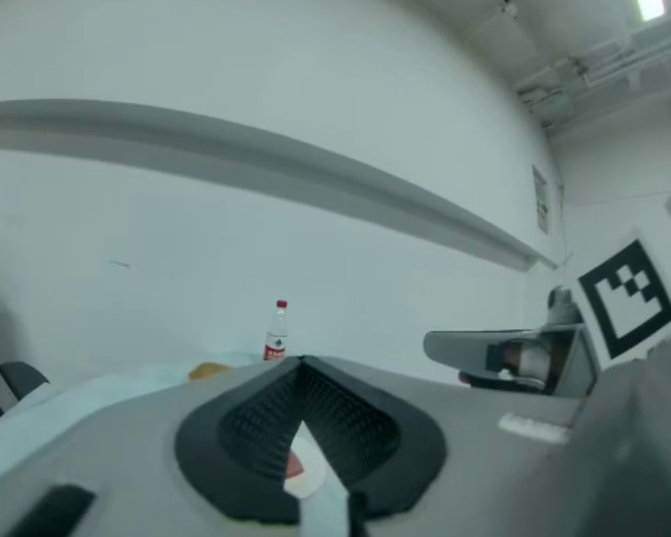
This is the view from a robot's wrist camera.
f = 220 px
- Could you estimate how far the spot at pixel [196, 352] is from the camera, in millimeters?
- approx. 671 millimeters
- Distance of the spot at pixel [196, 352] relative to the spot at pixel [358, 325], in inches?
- approx. 26.1 inches
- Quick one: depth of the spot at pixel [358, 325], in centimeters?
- approx. 97.5 centimeters
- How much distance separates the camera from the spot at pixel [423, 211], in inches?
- approx. 45.0 inches
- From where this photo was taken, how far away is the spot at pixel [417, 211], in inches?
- approx. 44.2 inches
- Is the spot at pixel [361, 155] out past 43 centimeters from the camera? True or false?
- true
